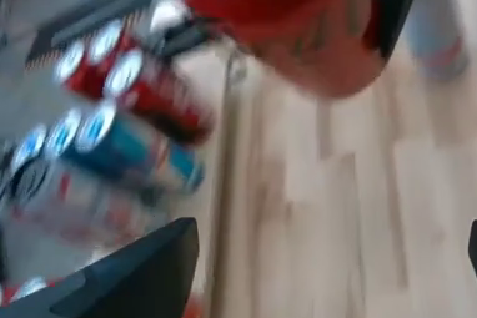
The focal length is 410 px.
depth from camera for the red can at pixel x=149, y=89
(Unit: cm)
~43.3 cm
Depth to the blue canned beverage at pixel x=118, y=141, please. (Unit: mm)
~397 mm
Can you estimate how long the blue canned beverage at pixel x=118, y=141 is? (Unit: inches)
~5.4 in
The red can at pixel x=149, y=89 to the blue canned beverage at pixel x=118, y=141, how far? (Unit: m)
~0.071 m
